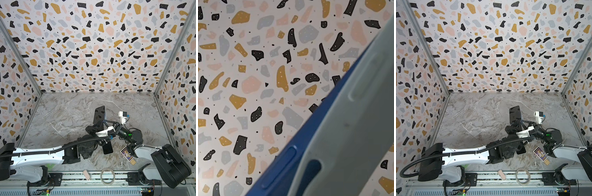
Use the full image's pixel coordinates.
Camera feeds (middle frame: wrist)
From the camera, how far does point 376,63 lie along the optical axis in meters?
0.09

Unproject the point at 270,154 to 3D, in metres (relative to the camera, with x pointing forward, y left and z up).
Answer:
(0.779, 0.077, -0.162)

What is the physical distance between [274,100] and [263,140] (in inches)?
4.64

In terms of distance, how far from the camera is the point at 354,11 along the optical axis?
816 millimetres

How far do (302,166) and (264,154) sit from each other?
721 millimetres

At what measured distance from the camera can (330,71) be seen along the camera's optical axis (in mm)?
802

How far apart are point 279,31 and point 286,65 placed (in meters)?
0.10

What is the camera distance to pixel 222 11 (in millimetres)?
861

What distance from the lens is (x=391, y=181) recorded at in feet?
2.41

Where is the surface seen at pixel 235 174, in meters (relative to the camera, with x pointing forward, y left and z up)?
(0.777, 0.184, -0.219)

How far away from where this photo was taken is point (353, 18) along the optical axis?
2.671 ft

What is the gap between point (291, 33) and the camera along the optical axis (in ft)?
2.72

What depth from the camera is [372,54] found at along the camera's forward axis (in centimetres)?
8.9

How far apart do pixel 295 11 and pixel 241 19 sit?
0.18m
